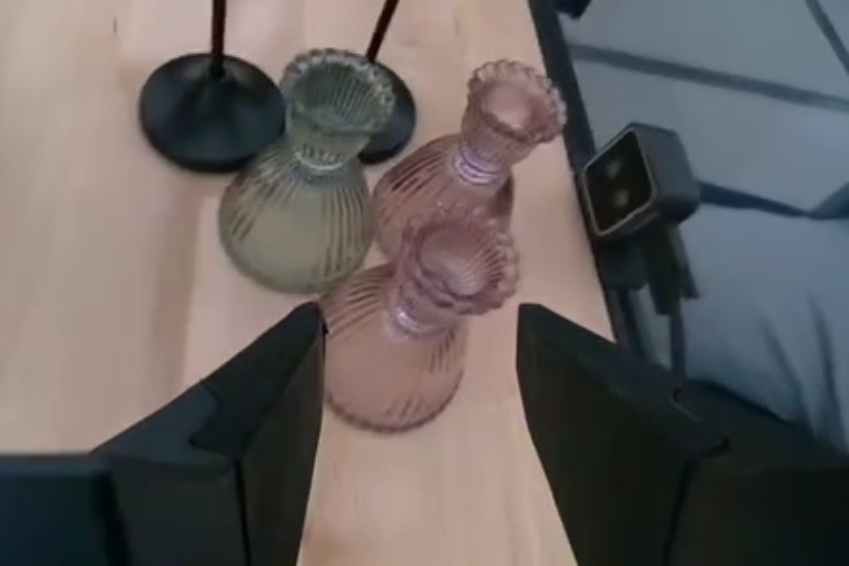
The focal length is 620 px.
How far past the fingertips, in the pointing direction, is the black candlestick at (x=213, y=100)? approx. 192 mm
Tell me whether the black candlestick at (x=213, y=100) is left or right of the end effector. left
